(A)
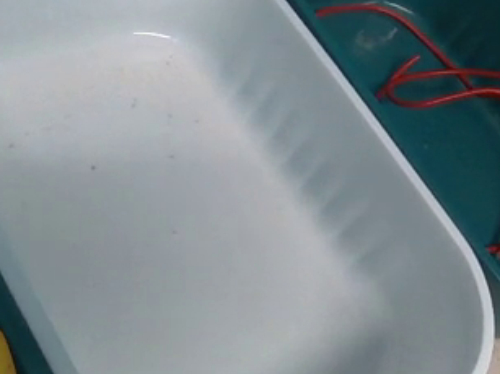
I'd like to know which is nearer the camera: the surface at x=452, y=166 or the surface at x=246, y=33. surface at x=246, y=33
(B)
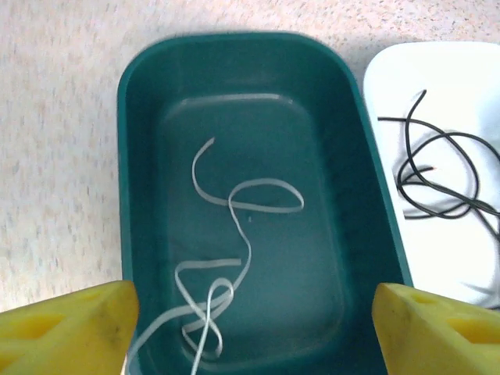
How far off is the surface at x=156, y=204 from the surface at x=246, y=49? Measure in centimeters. 13.3
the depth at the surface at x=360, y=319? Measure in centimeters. 21.9
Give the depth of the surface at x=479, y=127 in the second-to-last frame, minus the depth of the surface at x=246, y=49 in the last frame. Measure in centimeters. 17.2
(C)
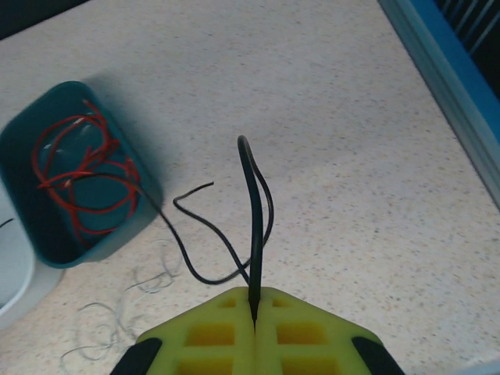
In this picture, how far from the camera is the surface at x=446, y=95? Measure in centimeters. 38.0
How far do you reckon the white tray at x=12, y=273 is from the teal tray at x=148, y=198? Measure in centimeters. 25.5
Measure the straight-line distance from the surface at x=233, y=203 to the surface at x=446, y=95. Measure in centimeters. 30.2
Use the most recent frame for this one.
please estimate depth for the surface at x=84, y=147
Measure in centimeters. 46.4
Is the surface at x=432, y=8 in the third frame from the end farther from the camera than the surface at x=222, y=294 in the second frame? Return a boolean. True
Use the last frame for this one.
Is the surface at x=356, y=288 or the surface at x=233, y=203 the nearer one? surface at x=356, y=288
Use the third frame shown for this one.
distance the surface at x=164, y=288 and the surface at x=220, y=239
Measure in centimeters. 9.4
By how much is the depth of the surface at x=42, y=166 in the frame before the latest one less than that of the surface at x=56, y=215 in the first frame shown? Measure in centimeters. 4.1
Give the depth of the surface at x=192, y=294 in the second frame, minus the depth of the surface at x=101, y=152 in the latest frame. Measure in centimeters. -23.0
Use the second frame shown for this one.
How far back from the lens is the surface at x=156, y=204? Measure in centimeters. 22.9
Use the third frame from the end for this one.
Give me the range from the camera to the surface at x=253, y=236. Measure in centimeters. 30.3
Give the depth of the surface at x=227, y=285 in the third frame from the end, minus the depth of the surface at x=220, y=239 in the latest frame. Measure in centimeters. -10.0
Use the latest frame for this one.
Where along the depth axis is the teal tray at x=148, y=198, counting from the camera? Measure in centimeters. 36.1
